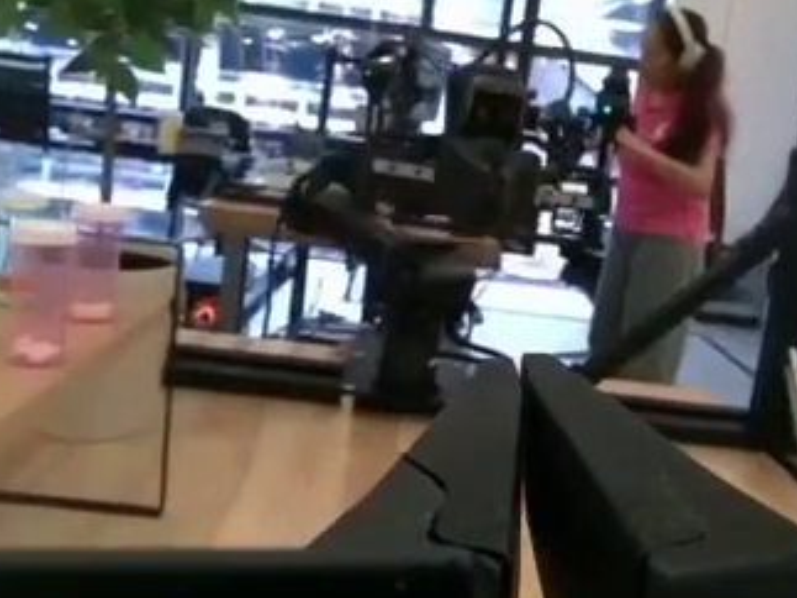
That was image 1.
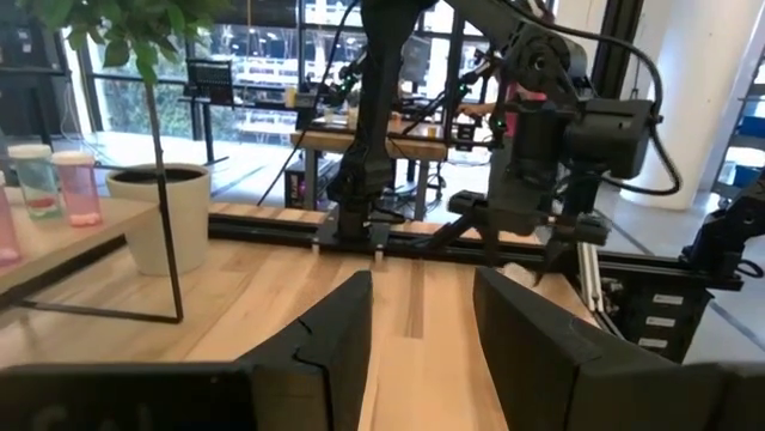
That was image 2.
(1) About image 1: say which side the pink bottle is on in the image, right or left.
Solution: Left.
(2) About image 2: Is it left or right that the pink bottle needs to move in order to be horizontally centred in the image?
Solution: Right.
